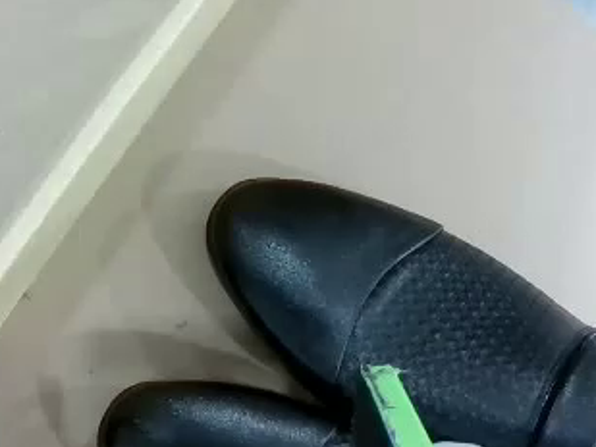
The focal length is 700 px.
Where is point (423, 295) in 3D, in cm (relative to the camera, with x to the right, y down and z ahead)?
(4.6, 2.6, 25.1)

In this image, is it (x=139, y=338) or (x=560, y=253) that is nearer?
(x=139, y=338)

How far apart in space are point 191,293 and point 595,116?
237mm

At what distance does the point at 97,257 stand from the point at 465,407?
0.485ft

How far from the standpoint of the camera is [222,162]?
11.26 inches

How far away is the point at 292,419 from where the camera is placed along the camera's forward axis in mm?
244

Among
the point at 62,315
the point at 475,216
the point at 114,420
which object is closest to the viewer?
the point at 114,420

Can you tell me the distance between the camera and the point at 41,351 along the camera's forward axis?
25.2cm

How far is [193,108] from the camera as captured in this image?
11.21 inches

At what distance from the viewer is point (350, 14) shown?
0.316m

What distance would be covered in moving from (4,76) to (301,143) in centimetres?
12.7

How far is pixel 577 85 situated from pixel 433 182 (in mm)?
114

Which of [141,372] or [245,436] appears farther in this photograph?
[141,372]

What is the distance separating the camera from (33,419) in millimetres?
248

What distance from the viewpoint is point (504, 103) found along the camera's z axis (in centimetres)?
33.9

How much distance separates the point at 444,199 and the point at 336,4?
0.102 metres

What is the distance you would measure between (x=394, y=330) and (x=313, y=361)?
31mm

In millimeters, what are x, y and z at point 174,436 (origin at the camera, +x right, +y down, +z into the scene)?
(-40, 73, 231)

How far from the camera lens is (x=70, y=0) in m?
0.273

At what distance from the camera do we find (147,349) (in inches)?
10.47

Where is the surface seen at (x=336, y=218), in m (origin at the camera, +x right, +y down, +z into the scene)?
(0.014, -0.002, 0.256)

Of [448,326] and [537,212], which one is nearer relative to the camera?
[448,326]

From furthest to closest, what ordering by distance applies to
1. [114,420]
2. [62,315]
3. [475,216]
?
[475,216] → [62,315] → [114,420]
